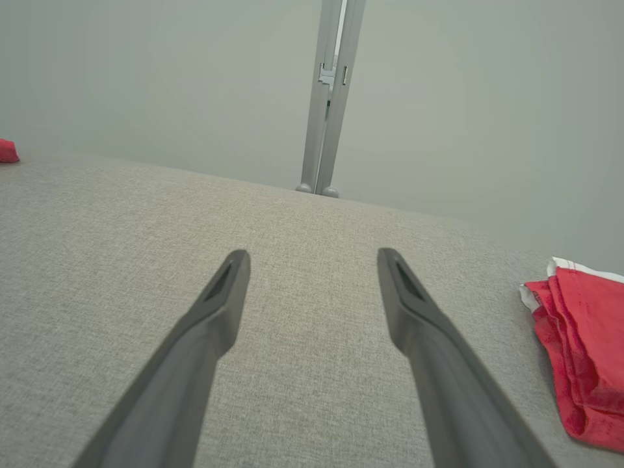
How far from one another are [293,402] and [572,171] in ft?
2.65

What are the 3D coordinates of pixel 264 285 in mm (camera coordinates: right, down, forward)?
(-39, 43, 266)

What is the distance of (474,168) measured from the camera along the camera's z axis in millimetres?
721

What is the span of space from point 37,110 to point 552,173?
4.010ft

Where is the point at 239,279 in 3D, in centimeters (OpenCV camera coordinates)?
(-2.2, 1.4, 9.6)

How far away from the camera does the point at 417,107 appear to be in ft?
2.19

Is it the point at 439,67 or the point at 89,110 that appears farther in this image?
the point at 89,110

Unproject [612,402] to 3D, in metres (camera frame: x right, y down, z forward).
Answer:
(0.187, 0.104, 0.195)

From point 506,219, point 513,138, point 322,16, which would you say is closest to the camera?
point 322,16

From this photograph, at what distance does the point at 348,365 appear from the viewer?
0.713 ft

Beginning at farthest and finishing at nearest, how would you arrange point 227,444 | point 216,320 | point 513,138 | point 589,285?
point 513,138
point 589,285
point 227,444
point 216,320

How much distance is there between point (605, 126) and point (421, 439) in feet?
2.56

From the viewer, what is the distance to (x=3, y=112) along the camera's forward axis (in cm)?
75.9

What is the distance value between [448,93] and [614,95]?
318mm

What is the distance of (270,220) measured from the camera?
1.173ft

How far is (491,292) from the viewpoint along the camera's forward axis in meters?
0.31

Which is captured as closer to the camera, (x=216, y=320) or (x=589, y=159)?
(x=216, y=320)

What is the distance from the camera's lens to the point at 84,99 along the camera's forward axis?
72.2 centimetres

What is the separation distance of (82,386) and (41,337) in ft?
0.17

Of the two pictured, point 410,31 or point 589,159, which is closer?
point 410,31

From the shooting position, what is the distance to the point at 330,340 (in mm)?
232

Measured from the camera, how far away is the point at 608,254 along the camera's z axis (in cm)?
79.3

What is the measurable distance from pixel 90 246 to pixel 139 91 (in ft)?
1.90
